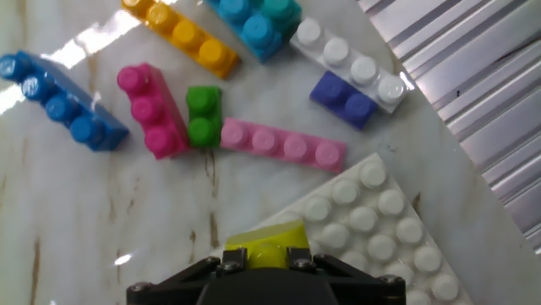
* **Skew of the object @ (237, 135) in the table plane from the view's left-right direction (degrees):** 12 degrees
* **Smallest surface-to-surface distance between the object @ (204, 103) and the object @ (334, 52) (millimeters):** 85 mm
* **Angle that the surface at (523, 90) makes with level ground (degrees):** 1 degree
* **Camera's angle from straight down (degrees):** 4 degrees
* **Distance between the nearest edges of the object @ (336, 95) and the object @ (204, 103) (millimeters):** 91 mm
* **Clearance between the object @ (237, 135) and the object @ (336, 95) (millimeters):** 20 mm
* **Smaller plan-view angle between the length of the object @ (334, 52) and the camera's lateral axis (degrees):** 35 degrees
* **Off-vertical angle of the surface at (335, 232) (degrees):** 78 degrees
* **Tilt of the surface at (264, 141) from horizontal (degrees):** 9 degrees
